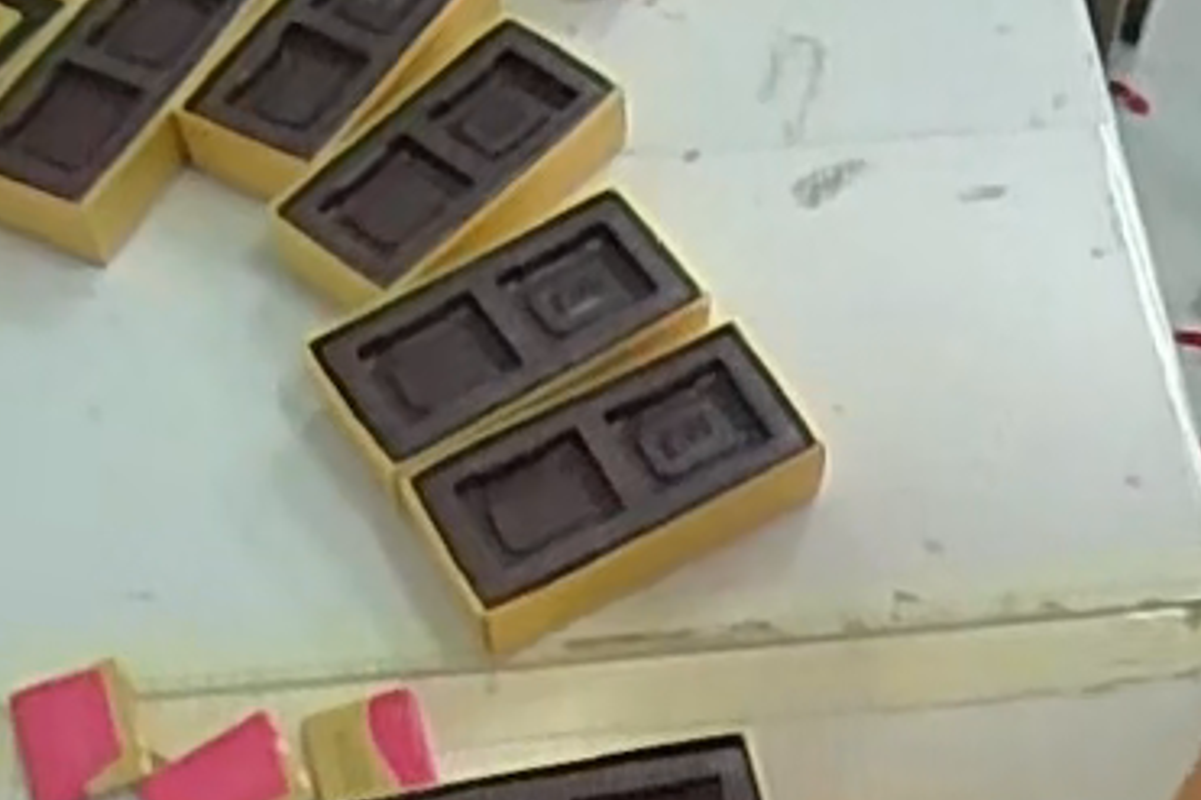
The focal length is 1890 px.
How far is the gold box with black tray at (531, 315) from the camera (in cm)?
59.9
